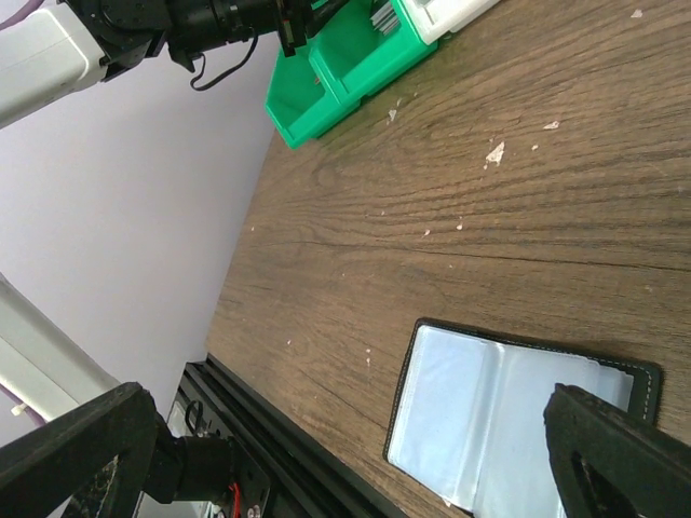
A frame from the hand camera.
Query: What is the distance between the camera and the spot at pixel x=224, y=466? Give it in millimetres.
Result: 442
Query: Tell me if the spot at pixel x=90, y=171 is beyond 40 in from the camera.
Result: no
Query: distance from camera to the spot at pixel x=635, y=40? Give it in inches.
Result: 9.7
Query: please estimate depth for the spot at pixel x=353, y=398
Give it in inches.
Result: 13.8
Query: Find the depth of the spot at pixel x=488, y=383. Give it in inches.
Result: 9.5
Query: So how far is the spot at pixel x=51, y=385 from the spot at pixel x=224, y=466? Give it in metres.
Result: 0.187
